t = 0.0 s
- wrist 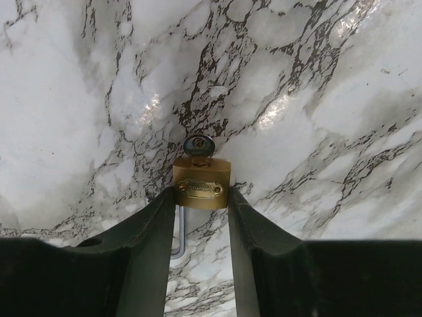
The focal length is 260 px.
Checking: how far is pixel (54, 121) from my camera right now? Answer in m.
Approximately 0.129 metres
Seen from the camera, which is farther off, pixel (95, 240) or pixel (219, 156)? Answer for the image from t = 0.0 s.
Pixel (219, 156)
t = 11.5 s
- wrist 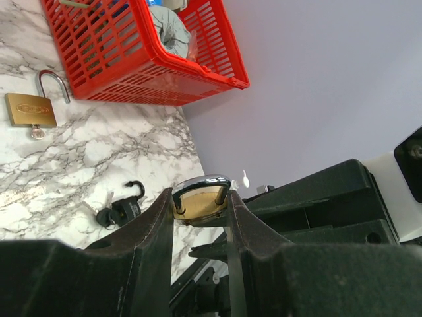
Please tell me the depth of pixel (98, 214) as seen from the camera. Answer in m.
Approximately 0.460 metres
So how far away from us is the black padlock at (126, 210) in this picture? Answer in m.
Approximately 0.501 metres
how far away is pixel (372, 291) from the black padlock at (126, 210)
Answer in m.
Approximately 0.513 metres
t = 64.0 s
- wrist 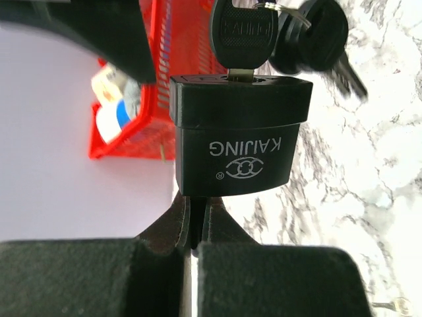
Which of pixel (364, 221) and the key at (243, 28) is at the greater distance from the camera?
Pixel (364, 221)
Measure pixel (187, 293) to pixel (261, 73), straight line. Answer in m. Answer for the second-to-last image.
Approximately 0.643 metres
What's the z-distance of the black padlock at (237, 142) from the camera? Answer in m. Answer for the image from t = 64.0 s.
Approximately 0.100 metres
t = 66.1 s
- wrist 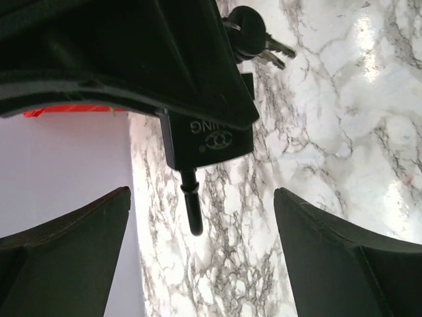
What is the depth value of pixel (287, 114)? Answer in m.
Approximately 0.396 metres
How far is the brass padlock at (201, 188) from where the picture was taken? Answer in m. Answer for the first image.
Approximately 0.135 metres
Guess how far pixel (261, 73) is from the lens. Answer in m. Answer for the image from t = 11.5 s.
Approximately 0.781 metres
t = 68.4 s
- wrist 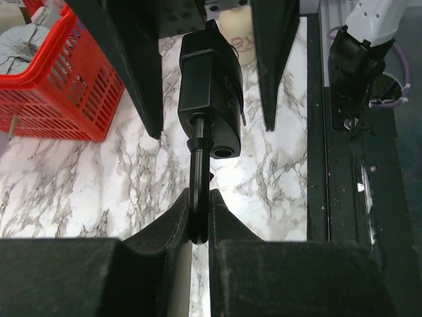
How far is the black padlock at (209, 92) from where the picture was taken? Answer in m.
Approximately 0.115 metres
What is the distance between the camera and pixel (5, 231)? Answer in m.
Approximately 0.528 metres
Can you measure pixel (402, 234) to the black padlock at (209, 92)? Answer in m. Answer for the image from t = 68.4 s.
Approximately 0.450 metres
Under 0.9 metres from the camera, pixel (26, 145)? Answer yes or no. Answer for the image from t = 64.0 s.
Yes
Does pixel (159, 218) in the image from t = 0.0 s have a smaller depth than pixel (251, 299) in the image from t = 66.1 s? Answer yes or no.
Yes
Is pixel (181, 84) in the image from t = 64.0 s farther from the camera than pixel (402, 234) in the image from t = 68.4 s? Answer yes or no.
No
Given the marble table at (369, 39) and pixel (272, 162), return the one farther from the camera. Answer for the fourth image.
Pixel (272, 162)
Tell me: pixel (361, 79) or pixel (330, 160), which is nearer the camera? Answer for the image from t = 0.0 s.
Pixel (361, 79)
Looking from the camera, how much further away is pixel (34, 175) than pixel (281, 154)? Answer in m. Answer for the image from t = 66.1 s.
Approximately 0.159 metres
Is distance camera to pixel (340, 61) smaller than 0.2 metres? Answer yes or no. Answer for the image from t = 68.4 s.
No
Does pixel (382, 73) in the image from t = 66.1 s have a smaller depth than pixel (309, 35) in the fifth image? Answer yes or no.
Yes
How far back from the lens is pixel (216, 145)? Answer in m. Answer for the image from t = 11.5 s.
Approximately 0.883 metres
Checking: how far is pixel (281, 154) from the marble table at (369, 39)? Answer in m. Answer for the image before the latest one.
Approximately 0.187 metres
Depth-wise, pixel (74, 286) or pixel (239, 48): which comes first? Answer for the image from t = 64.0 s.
Pixel (74, 286)
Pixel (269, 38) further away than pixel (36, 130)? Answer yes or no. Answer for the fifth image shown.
No
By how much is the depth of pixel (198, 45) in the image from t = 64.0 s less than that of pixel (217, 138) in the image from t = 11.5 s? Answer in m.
0.295 metres
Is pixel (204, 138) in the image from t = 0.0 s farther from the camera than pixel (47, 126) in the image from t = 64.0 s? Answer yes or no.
No
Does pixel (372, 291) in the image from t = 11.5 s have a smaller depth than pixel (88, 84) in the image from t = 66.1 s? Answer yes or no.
Yes
